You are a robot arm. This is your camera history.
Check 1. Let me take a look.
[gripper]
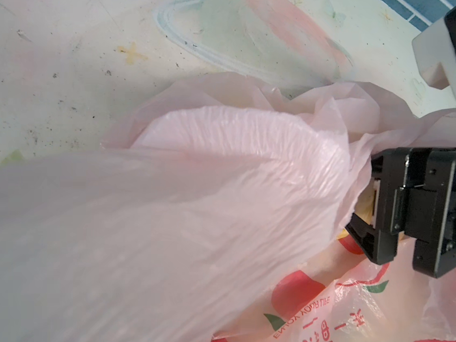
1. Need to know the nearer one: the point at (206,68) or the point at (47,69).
the point at (47,69)
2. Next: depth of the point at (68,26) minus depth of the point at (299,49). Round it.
-4 in
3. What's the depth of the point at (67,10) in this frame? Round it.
11 in
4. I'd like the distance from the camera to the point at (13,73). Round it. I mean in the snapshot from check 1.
9 in
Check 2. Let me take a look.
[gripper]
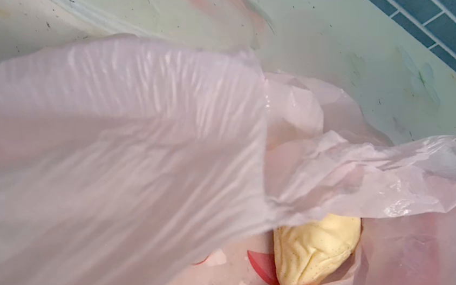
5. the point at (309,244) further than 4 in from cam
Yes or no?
yes
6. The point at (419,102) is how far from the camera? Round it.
25 in
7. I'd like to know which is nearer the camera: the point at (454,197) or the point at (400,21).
the point at (454,197)
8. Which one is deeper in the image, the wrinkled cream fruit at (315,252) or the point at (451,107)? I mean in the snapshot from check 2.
the point at (451,107)
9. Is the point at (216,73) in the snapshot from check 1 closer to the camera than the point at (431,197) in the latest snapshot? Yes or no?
no
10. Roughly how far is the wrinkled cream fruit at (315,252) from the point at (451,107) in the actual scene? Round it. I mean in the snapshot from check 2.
23 in
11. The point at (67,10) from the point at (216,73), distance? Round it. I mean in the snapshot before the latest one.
5 in
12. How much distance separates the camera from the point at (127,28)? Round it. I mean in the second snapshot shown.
12 in
